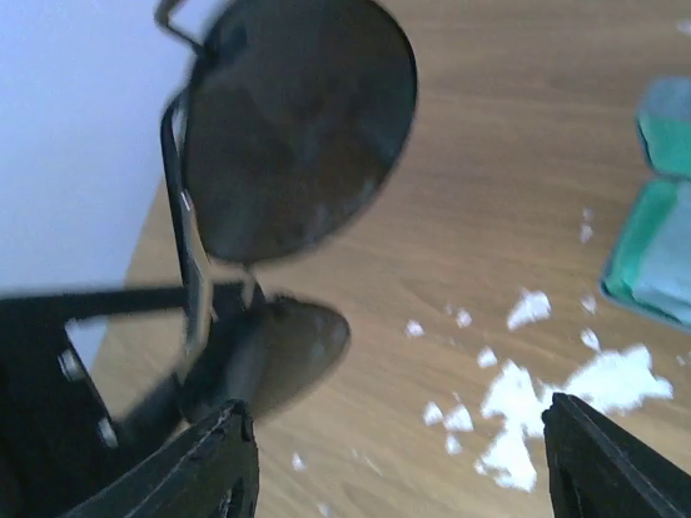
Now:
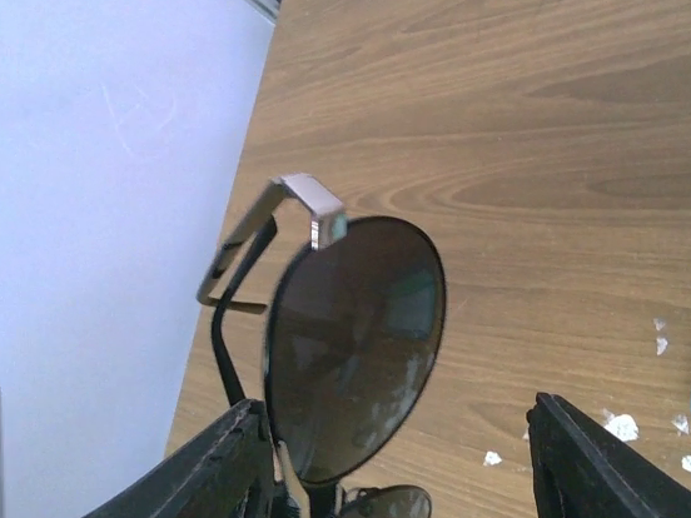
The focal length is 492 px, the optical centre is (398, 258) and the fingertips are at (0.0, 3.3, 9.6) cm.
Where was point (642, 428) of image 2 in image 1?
[555, 307]
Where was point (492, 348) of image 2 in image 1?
[433, 229]
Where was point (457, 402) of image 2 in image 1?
[391, 279]
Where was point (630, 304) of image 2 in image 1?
[564, 194]
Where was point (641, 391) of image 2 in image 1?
[559, 273]
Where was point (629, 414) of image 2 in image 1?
[544, 294]
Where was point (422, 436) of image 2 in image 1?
[353, 307]
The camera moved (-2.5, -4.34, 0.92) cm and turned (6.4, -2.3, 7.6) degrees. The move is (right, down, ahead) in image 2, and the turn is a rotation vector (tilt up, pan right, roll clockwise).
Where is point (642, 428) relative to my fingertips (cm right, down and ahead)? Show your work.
In image 1: (555, 307)
Lens distortion: small
Corrected for the turn = (555, 307) rotated by (-6.4, 2.3, -7.6) degrees = (589, 341)
Shift in y = 341 - 428 = -87 px
Pixels from centre = 341 - 258 = 83 px
Depth = (focal length × move down - pixels from centre × move ahead) / shift = (492 × (-4.34) - 83 × 0.92) / (-87) = (-2135.28 - 76.36) / (-87) = -2211.64 / (-87) = 25.4 cm
Right of the camera ≈ 12.7 cm
Down from the camera ≈ 8.9 cm
From the fingertips = (right, down, depth) - fingertips = (12.7, 8.9, 25.4) - (0.0, 3.3, 9.6) = (12.7, 5.6, 15.8) cm
Is that point where the fingertips would close? no
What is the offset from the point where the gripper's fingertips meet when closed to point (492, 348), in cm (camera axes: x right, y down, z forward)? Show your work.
In image 1: (433, 229)
Lens distortion: small
Corrected for the turn = (433, 229) rotated by (-6.4, 2.3, -7.6) degrees = (452, 278)
Shift in y = 278 - 348 = -70 px
Pixels from centre = 278 - 258 = 20 px
Depth = (focal length × move down - pixels from centre × move ahead) / shift = (492 × (-4.34) - 20 × 0.92) / (-70) = (-2135.28 - 18.4) / (-70) = -2153.68 / (-70) = 30.8 cm
Right of the camera = (x - centre x) × depth / focal length = (492 - 398) × 30.8 / 492 = 5.9 cm
Down from the camera = (y - centre y) × depth / focal length = (348 - 258) × 30.8 / 492 = 5.6 cm
From the fingertips = (right, down, depth) - fingertips = (5.9, 5.6, 30.8) - (0.0, 3.3, 9.6) = (5.9, 2.3, 21.2) cm
Is that point where the fingertips would close? no
